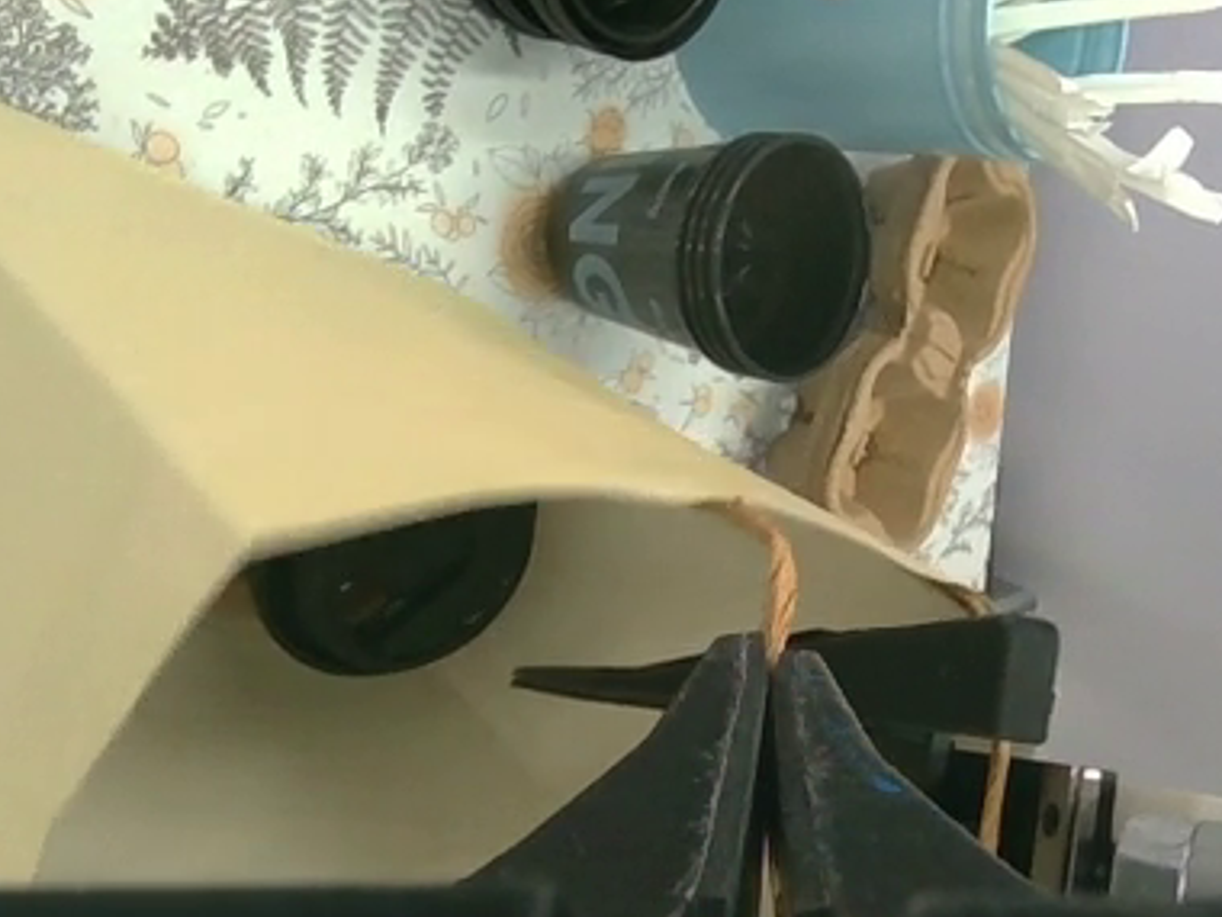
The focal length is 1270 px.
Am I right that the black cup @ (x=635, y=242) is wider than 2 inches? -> Yes.
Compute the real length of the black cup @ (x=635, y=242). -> 5 inches.
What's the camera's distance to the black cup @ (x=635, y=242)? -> 18 inches.
